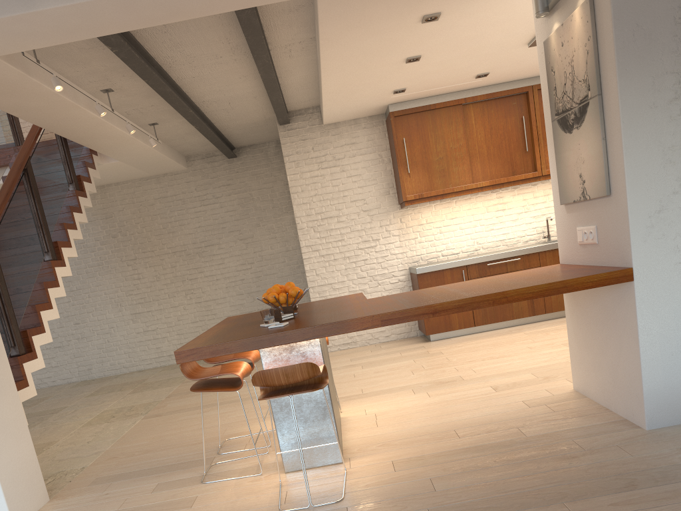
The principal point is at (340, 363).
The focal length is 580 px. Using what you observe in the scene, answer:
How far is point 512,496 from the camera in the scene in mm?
2779

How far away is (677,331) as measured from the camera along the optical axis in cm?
316

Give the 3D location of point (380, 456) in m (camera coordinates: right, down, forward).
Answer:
(0.25, 0.58, 3.61)

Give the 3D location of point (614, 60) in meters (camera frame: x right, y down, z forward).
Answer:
(1.37, -1.51, 2.90)

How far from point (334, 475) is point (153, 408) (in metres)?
3.44

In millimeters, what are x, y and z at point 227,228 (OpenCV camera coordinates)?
(-1722, -2063, 8859)

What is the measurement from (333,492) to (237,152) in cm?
686

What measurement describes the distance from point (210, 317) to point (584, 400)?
6438 millimetres

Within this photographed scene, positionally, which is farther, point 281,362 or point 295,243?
point 295,243

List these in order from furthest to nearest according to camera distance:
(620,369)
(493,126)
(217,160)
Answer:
(217,160)
(493,126)
(620,369)

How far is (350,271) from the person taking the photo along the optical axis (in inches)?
295

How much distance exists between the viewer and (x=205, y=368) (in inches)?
154

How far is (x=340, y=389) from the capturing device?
5529mm

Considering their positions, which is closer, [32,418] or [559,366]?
[559,366]

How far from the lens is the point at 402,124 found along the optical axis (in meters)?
6.75

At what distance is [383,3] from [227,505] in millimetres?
3367

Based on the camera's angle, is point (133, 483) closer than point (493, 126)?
Yes

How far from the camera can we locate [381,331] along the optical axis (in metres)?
7.64

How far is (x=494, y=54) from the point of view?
18.0ft

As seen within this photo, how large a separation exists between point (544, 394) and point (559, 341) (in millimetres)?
1807

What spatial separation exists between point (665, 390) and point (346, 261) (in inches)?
189

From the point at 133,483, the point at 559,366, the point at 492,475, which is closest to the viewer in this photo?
the point at 492,475

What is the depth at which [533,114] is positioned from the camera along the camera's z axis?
673 centimetres
